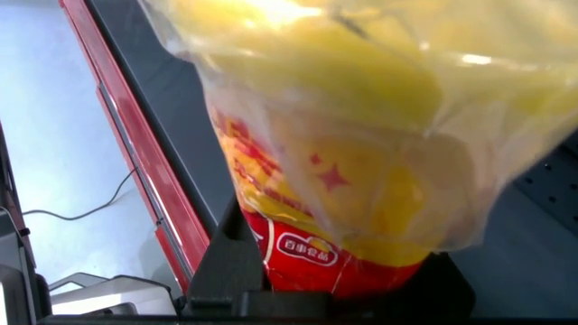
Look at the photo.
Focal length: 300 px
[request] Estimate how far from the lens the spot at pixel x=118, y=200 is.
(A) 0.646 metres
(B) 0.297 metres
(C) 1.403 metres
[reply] (C)
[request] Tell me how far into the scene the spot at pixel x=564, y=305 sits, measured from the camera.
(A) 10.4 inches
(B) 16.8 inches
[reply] (A)
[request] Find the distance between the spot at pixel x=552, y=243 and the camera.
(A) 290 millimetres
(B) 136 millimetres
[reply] (A)
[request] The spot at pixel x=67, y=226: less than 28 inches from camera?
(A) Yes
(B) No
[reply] (B)
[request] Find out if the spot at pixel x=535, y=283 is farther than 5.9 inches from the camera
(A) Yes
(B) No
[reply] (A)
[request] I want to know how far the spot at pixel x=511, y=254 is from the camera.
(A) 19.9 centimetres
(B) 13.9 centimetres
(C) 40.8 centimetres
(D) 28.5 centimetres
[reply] (D)
